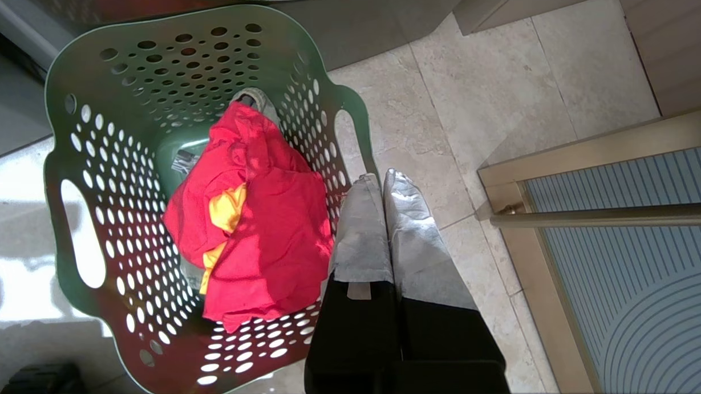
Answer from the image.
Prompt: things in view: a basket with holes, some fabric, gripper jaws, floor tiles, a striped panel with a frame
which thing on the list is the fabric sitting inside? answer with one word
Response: basket

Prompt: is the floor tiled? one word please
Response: yes

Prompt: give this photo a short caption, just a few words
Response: red clothes in a laundry basket

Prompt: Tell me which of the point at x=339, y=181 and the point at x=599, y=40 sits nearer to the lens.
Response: the point at x=339, y=181

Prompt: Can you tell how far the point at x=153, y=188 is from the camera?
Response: 58.9cm

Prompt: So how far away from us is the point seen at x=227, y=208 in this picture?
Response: 55.4cm

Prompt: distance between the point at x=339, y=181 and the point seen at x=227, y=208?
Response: 18.9cm

